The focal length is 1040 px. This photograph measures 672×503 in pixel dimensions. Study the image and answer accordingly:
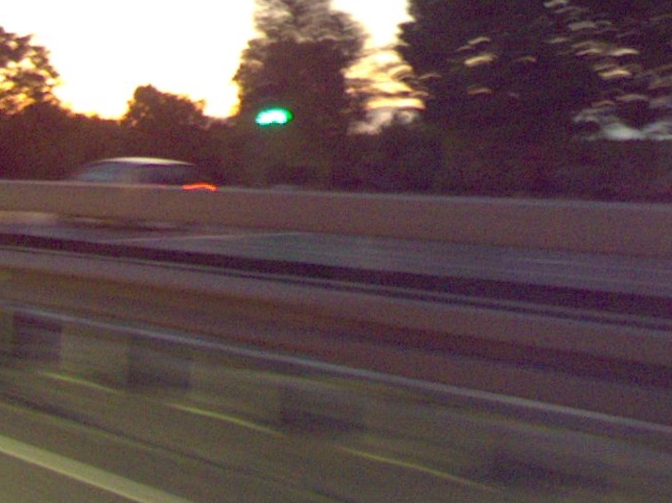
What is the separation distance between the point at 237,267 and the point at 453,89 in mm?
11386

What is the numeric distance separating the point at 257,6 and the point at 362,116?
4.42m

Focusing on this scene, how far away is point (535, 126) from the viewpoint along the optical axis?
24.3 m

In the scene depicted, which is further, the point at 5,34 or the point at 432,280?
the point at 5,34

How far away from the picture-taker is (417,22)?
85.7 feet

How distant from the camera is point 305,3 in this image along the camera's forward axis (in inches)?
1143

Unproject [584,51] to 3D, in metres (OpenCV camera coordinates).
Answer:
(6.22, -4.83, 25.31)

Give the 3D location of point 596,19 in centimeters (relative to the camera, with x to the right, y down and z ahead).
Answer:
(637, -549, 2463)

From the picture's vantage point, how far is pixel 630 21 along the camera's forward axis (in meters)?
25.6

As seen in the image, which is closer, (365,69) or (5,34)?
(365,69)

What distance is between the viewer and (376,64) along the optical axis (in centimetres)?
3086

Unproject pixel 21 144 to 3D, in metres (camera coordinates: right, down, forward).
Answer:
(-21.12, -7.11, 72.75)

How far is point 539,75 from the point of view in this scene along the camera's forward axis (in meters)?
23.6

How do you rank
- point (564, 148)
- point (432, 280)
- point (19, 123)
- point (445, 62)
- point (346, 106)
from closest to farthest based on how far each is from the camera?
point (432, 280) → point (564, 148) → point (445, 62) → point (346, 106) → point (19, 123)

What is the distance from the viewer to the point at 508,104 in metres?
23.7

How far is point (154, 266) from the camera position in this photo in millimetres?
13934

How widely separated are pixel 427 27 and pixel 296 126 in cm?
664

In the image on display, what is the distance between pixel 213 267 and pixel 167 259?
48.2 inches

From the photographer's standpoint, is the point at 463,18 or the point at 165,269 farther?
the point at 463,18

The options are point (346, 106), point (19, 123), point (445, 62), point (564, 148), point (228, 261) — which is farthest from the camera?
point (19, 123)

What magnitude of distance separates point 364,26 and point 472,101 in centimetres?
775

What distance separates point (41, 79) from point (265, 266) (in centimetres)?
6297

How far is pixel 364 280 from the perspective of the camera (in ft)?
40.6
